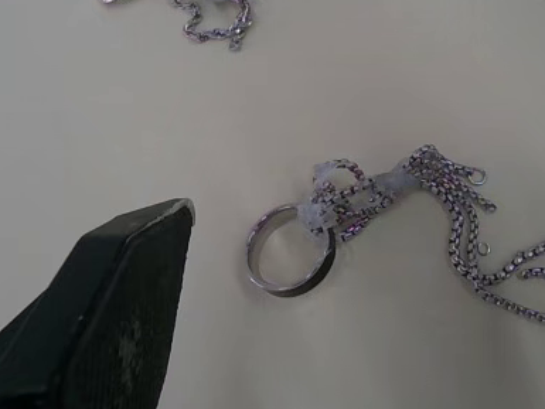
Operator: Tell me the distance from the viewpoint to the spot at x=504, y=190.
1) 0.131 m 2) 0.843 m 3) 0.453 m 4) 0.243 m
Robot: 1
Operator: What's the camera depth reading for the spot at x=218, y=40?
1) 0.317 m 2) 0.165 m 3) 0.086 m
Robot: 2
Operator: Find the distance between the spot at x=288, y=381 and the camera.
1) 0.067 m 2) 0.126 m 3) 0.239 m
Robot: 2
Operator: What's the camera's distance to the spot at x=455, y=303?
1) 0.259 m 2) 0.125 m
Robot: 2
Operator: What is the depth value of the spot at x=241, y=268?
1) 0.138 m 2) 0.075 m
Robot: 1
